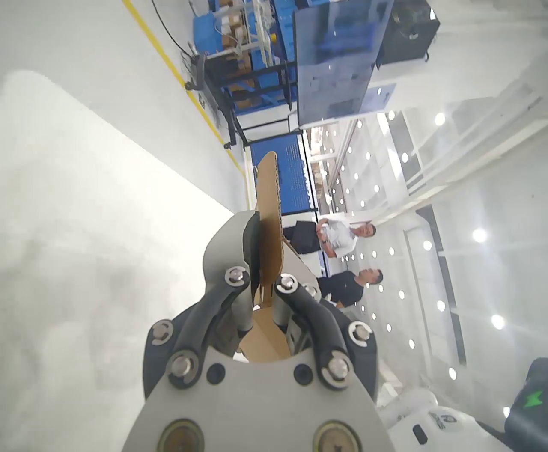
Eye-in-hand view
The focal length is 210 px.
Of point column 127, row 38 and point column 61, row 81, the more remote from the camera is point column 127, row 38.
Of point column 481, row 152 and point column 129, row 116, the one with the larger depth is point column 481, row 152.
The distance separating point column 61, row 81 and point column 129, row 116 is roughly 0.4 metres.
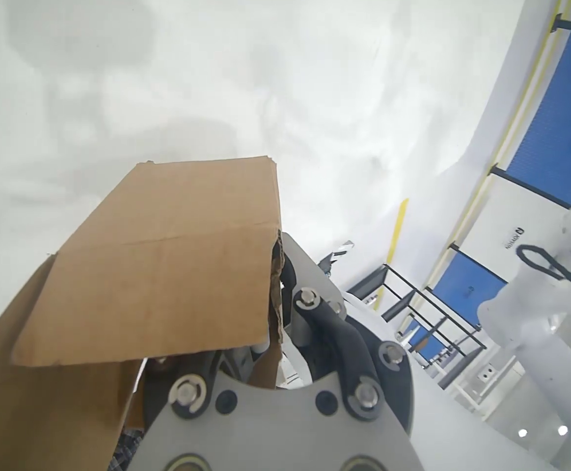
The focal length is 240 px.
Of point column 405, row 109 and point column 463, row 230, the more remote from the camera is point column 463, row 230.
Of point column 211, row 117 and point column 448, row 147, the one with the larger depth is point column 448, row 147.
The distance separating point column 405, row 109 and point column 427, row 222 is roughly 2.6 metres.
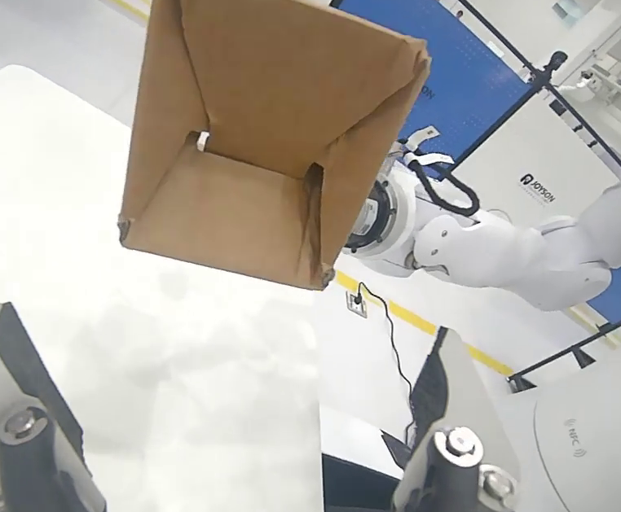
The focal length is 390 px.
Of point column 117, row 295 and point column 473, row 138, the more remote from the camera is point column 473, row 138.
Of point column 449, row 477 and point column 503, row 361, the one with the larger depth is point column 503, row 361.
The distance separating point column 117, row 295 and point column 601, row 314 is roughly 5.1 metres.
